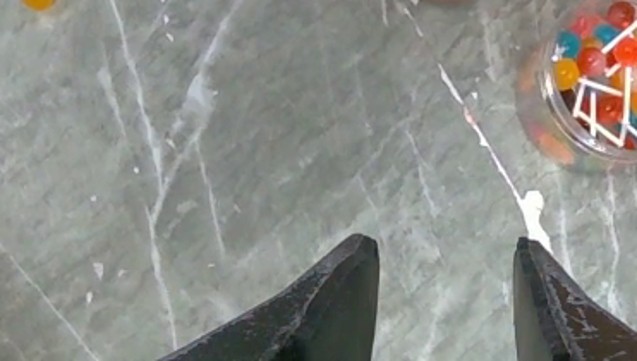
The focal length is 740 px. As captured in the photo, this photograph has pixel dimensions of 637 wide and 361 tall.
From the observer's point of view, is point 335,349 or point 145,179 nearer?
point 335,349

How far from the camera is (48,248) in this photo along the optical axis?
37.5 centimetres

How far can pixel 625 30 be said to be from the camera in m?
0.335

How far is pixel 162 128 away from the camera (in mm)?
381

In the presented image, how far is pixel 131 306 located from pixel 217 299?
3.9 cm

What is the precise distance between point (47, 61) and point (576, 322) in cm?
34.0

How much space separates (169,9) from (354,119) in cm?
10.6

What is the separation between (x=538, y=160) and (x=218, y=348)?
0.317 metres

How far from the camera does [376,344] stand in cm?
37.1

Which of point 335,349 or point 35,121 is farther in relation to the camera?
point 35,121

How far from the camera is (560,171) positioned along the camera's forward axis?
38.1 cm

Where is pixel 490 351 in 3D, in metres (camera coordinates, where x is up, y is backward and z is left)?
(-0.087, -0.371, -0.088)

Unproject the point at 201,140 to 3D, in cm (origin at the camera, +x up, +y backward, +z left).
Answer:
(2.0, -38.1, 5.4)

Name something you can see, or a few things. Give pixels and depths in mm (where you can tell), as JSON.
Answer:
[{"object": "candies", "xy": [612, 62], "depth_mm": 335}, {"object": "clear jar", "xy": [539, 116]}]

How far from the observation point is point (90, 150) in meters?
0.380

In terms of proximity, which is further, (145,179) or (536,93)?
(145,179)

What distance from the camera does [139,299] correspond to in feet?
1.223

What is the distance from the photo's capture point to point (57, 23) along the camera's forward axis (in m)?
0.386
